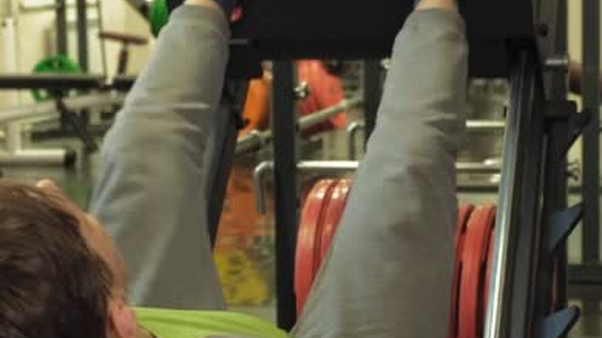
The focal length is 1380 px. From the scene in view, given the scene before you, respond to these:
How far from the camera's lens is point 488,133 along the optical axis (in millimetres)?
7270

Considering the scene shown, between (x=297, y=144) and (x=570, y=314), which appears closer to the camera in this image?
(x=570, y=314)

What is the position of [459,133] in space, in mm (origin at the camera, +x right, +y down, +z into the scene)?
(218, -49, 1911)

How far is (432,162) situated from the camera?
5.99ft

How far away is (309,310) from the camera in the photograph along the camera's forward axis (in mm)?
1716

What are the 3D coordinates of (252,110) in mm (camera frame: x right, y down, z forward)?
(-213, -257, 6056)

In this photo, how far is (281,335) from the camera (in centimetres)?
168

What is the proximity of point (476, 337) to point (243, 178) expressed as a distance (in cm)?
386

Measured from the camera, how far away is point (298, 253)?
8.66 ft

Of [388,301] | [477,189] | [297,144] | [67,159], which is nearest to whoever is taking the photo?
[388,301]

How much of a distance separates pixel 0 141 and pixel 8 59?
0.49 meters

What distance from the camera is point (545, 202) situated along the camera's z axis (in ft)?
7.71

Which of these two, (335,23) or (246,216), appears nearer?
(335,23)

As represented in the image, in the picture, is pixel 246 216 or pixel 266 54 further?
pixel 246 216

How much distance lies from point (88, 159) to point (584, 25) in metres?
3.81

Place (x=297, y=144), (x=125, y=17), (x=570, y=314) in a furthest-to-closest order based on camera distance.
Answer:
1. (x=125, y=17)
2. (x=297, y=144)
3. (x=570, y=314)

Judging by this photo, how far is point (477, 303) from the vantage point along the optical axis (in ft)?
8.25

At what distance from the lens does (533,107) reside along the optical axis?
238 cm

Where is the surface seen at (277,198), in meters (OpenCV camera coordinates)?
(-0.06, 0.08, 3.55)

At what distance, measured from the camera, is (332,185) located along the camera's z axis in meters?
2.79

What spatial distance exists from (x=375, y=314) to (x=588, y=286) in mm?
2620

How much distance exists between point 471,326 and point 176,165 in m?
0.82

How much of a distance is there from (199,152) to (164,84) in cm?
12
